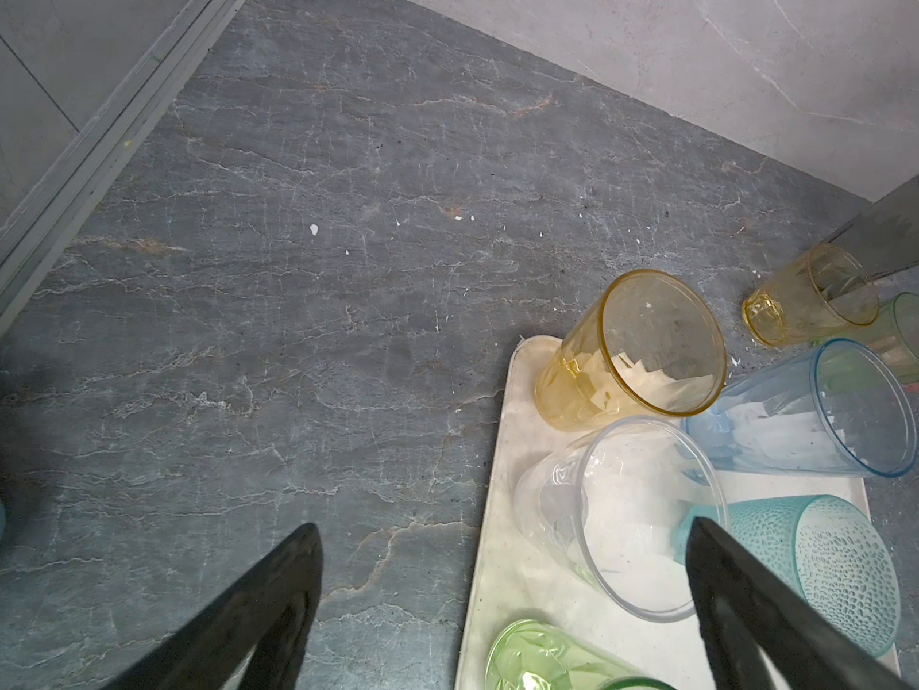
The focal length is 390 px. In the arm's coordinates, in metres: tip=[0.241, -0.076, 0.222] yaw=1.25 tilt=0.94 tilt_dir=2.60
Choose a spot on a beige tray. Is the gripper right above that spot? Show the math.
Beige tray: pixel (521, 585)
Where the gripper would land: (423, 531)
Error right in the image ≈ 0.073 m
Error up in the image ≈ -0.034 m
Image right, in the arm's axes = (cos(yaw), sin(yaw)) = (cos(1.25), sin(1.25)) = (0.315, 0.949)
Image up, in the arm's axes = (-sin(yaw), cos(yaw)) = (-0.949, 0.315)
Move = error right * image right + error up * image up = 0.073 * (0.315, 0.949) + (-0.034) * (-0.949, 0.315) = (0.055, 0.059) m
Target = tip + move = (0.241, -0.076) + (0.055, 0.059) = (0.296, -0.017) m
Length of the move = sqrt(0.055^2 + 0.059^2) = 0.081 m
Lined up (within 0.02 m)? 0.081 >= 0.02, so no
